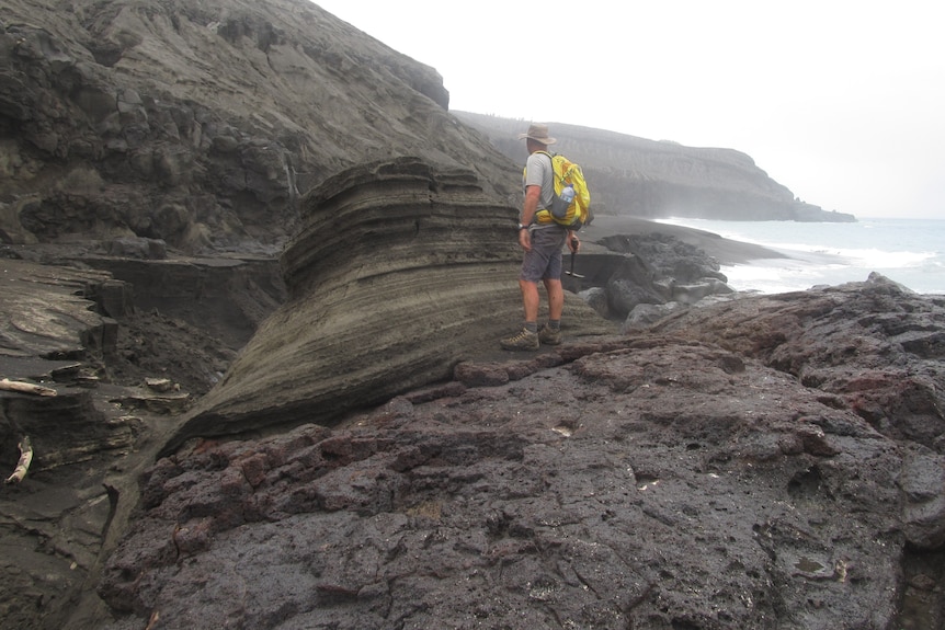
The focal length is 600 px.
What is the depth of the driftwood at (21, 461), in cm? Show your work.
Edge pixels: (27, 436), (10, 484)
True span ≈ 39.3 cm
Span in pixels = √((27 − 10)² + (484 − 436)²) = 51 px
Depth = focal length × true span ÷ span in pixels = 600 × 39.3 ÷ 51 = 462.4 cm
